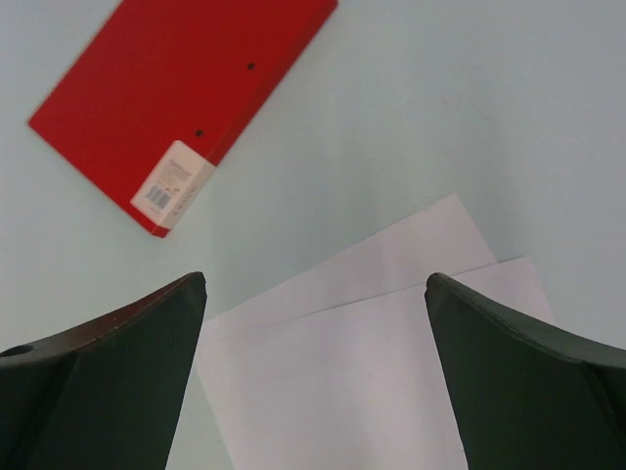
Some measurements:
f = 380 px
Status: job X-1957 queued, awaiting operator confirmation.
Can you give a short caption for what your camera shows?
A red binder-like object and white paper lie on a pale surface beyond two dark gripper fingers.
the depth at the files @ [372, 333]?
About 34 centimeters.
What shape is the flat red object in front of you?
It is rectangular with straight edges.
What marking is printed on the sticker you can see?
A barcode with small text
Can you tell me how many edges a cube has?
A cube has 12 edges.
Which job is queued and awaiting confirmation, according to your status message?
Job X-1957 is queued and awaiting confirmation.
